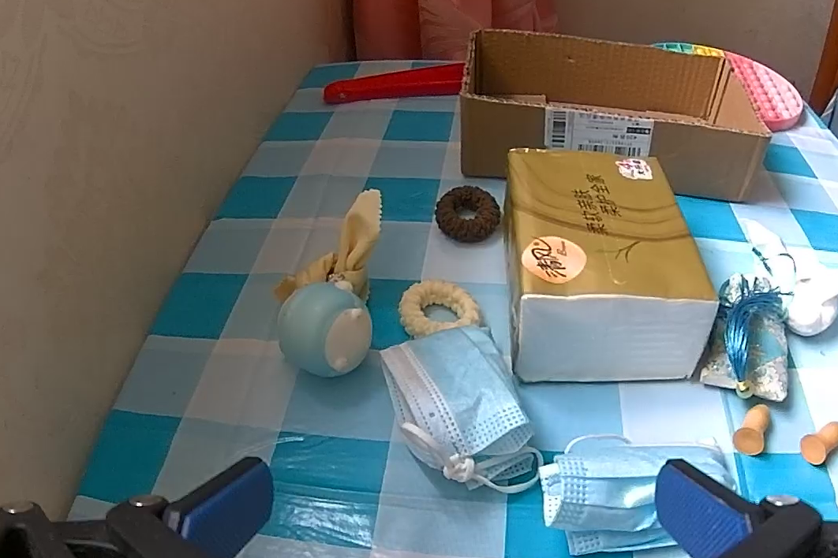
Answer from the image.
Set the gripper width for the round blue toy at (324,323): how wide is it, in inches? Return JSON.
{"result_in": 1.9}
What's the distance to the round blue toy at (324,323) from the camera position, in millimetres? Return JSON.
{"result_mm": 270}
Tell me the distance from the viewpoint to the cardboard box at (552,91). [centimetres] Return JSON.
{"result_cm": 49.4}
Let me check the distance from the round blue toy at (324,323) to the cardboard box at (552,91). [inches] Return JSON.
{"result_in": 13.3}
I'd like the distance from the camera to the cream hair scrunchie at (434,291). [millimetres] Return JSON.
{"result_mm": 329}
